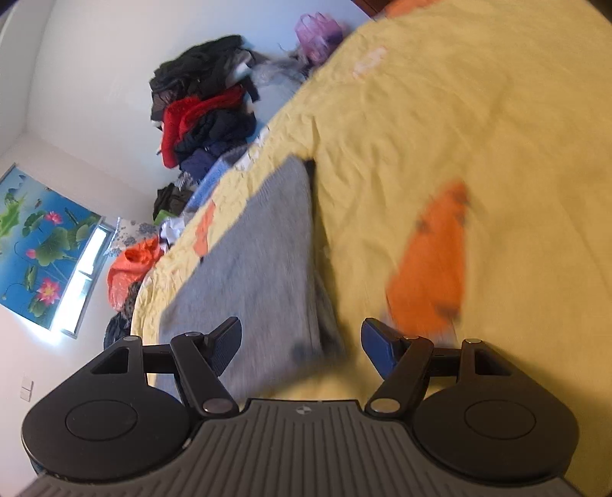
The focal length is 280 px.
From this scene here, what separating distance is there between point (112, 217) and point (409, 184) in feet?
9.538

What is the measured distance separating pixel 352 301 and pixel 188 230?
67.9cm

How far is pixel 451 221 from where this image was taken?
144 millimetres

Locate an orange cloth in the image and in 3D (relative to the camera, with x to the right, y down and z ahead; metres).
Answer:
[129, 271], at (-0.668, 0.065, 0.971)

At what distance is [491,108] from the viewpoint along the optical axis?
0.146 metres

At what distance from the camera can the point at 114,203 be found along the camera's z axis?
2.409 meters

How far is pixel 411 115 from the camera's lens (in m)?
0.214

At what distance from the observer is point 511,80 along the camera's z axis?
0.438 ft

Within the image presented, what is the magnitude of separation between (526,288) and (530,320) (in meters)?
0.015

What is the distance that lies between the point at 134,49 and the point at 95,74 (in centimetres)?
47.3

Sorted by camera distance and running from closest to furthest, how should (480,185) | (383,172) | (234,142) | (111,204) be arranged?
(480,185) → (383,172) → (234,142) → (111,204)

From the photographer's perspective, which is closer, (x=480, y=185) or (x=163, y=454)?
(x=163, y=454)

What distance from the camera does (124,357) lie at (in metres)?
0.075

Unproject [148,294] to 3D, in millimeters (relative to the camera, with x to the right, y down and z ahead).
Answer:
(-453, 117, 757)

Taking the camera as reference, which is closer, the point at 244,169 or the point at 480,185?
the point at 480,185

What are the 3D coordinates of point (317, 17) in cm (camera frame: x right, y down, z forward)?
(10.2, -148.0, 131.7)

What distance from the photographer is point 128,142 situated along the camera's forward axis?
2207 millimetres

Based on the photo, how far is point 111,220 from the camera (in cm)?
232.1

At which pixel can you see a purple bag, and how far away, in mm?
(317, 30), 1358 mm
